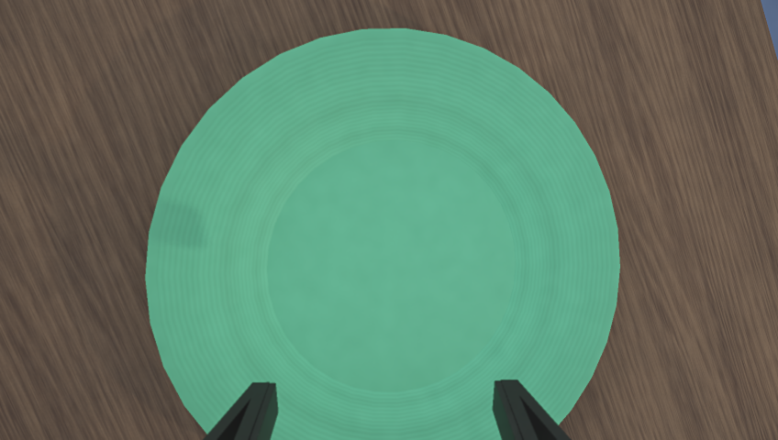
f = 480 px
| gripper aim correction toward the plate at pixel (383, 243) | 0.1 cm left and 2.4 cm up. |
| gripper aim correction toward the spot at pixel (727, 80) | 15.3 cm right and 8.3 cm up. |
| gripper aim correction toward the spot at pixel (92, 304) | 10.3 cm left and 0.9 cm up. |
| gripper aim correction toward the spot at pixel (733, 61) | 15.6 cm right and 9.1 cm up. |
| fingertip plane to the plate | 5.8 cm. |
